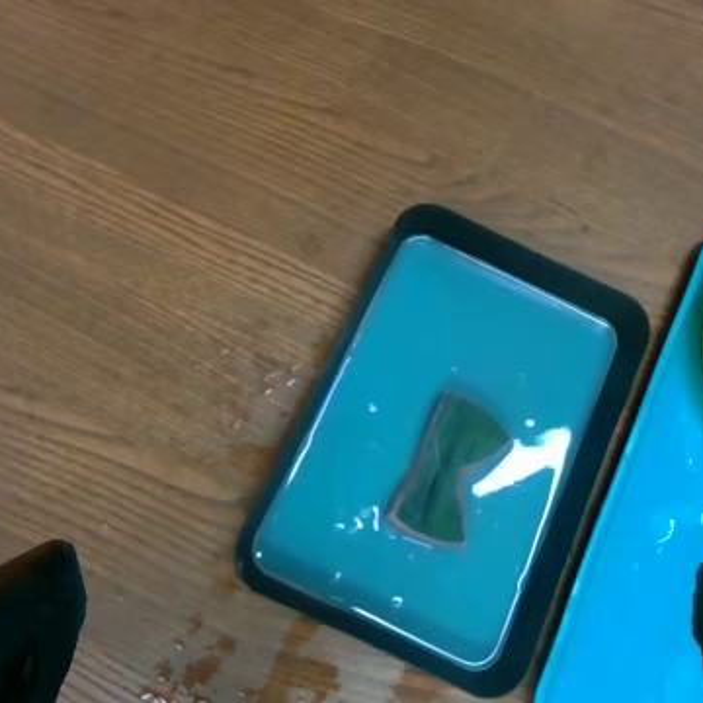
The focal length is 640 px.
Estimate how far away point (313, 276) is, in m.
0.449
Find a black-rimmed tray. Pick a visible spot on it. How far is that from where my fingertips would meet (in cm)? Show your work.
Where the fingertips would meet: pixel (384, 577), depth ~ 9.5 cm
Black-rimmed tray: pixel (350, 489), depth ~ 41.4 cm
Ahead = object depth - fingertip depth = 41.4 - 9.5 = 31.9 cm
Right of the fingertips ~ -2.6 cm
Down from the fingertips ~ 5.5 cm
Total distance = sqrt(ahead**2 + right**2 + down**2) = sqrt(31.9**2 + (-2.6)**2 + 5.5**2) = 32.5 cm
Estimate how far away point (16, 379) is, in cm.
41.2
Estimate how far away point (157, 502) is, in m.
0.403
